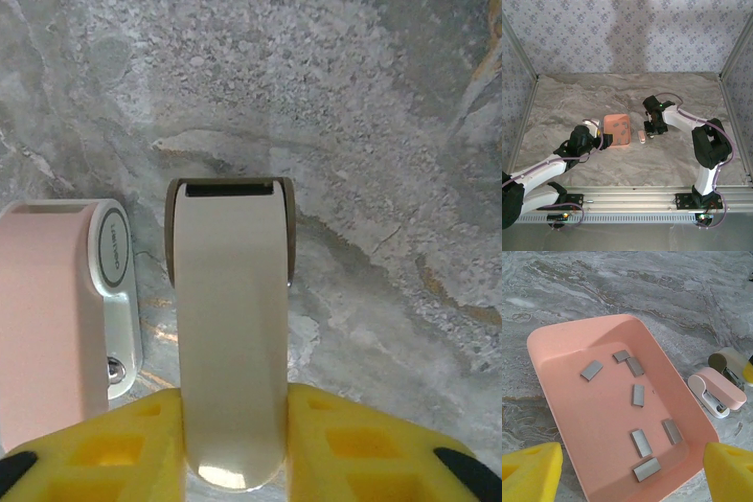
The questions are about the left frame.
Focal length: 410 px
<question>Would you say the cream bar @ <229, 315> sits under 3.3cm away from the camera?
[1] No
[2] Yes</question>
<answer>1</answer>
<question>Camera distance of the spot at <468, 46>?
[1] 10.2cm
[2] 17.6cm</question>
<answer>1</answer>
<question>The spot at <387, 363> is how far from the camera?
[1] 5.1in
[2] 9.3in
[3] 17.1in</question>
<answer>1</answer>
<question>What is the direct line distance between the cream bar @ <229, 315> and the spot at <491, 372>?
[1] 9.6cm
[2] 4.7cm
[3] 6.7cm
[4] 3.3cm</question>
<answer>1</answer>
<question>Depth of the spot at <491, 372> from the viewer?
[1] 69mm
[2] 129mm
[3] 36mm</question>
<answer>2</answer>
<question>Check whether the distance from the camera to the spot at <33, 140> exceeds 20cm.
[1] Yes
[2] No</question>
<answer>2</answer>
